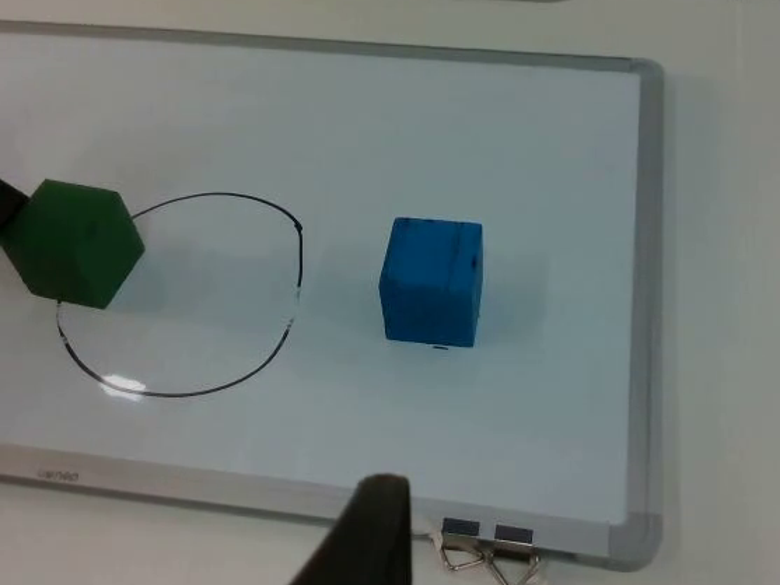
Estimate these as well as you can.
Do you know how wide the blue cube near <433, 283> is, in centimeters? Roughly is fine. 5 centimetres
Find the real distance, not the image one, between the blue cube near <433, 283> and the green cube near <73, 244>. Report lengths in centimeters. Roughly is fine. 19 centimetres
So how far away from us is the blue cube near <433, 283> in this picture, in centimeters? Roughly is fine. 44 centimetres
